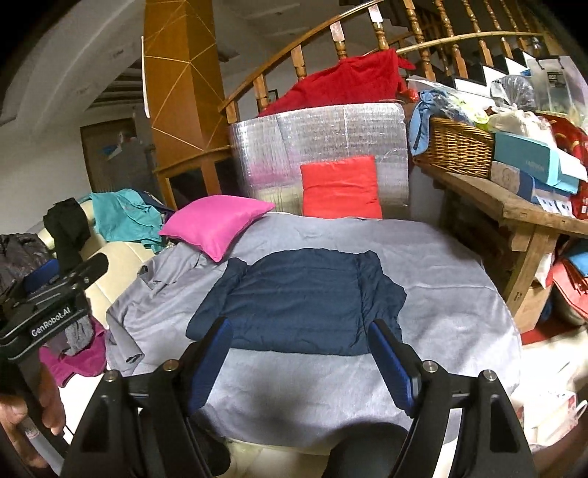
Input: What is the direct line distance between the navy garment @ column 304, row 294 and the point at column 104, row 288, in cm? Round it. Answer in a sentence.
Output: The actual distance between the navy garment @ column 304, row 294 and the point at column 104, row 288 is close to 77 centimetres.
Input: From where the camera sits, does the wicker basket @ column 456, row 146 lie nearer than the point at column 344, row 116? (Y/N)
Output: Y
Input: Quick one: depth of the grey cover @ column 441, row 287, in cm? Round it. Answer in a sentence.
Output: The camera is separated from the grey cover @ column 441, row 287 by 54 centimetres.
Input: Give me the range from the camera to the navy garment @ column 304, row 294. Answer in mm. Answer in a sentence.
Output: The camera is separated from the navy garment @ column 304, row 294 by 505 millimetres.
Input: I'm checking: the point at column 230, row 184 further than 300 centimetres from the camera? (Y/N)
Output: N
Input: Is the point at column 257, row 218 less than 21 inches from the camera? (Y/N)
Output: N
